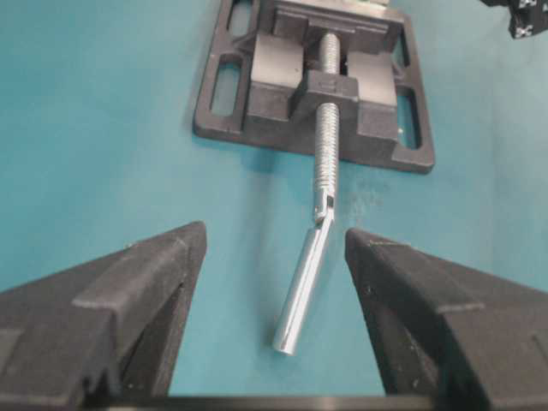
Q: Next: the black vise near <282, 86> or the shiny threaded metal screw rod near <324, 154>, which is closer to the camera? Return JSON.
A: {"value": "shiny threaded metal screw rod"}
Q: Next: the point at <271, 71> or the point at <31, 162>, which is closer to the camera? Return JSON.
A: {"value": "point at <31, 162>"}
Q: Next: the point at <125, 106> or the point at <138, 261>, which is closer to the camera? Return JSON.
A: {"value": "point at <138, 261>"}
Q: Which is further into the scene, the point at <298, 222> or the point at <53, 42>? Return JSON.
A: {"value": "point at <53, 42>"}
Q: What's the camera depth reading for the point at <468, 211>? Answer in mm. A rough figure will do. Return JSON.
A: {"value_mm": 344}
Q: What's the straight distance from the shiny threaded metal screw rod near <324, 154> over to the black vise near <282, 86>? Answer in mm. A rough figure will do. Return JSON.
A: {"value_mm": 76}
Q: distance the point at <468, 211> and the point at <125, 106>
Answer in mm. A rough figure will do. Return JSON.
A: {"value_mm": 229}
